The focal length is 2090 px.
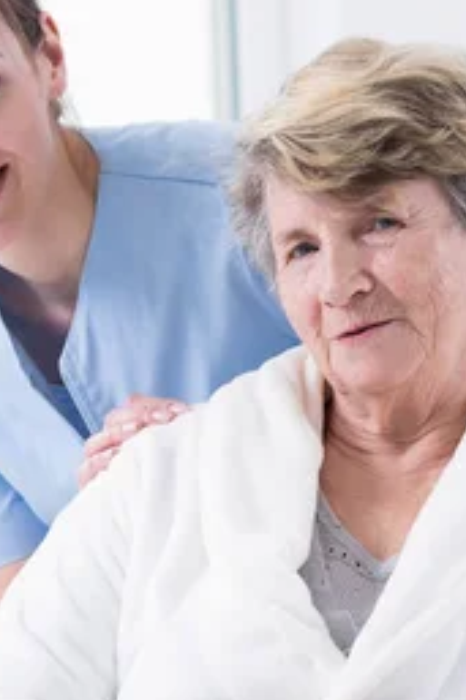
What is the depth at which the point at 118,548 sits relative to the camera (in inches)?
68.1

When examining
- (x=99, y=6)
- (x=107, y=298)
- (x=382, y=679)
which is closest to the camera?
(x=382, y=679)

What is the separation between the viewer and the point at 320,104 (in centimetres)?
164

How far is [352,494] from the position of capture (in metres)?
1.73

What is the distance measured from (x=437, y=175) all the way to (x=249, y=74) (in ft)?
7.54

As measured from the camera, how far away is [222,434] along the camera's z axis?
1764mm

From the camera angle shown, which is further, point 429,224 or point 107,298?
point 107,298

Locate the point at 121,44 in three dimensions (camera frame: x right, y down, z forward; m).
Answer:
(-0.20, -0.56, 3.86)

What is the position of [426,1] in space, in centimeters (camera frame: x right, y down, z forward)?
(35, -64, 385)

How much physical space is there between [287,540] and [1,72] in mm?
581

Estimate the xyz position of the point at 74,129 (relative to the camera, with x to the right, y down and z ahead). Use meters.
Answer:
(-0.16, -0.23, 2.19)

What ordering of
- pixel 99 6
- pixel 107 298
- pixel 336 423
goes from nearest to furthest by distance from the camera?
pixel 336 423 → pixel 107 298 → pixel 99 6

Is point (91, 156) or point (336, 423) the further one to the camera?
point (91, 156)

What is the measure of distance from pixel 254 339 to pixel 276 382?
339 millimetres

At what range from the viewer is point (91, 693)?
5.50 ft

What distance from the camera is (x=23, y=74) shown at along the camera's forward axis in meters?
2.00

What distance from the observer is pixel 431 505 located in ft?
5.33

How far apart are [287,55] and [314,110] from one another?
235cm

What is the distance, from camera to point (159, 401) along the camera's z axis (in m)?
1.94

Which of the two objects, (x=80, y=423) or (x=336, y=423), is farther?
(x=80, y=423)

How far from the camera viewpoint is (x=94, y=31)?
3.84 m

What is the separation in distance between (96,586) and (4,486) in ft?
1.91

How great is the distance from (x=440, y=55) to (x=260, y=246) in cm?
23
